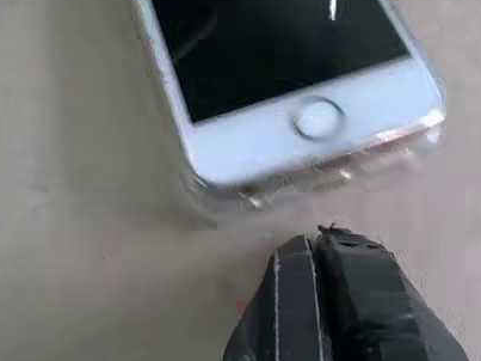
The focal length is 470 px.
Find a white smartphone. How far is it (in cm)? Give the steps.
Pixel: (296, 80)
Endpoints: (160, 75), (389, 0)
Size in pixels = sqrt((389 - 160)^2 + (75 - 0)^2) = 241 px
Physical size ≈ 5.5 cm
Depth = focal length * physical size / size in pixels = 470 * 5.5 / 241 = 10.7 cm
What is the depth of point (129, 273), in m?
0.102
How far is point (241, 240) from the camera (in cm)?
10.3
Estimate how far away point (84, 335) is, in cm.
9.7
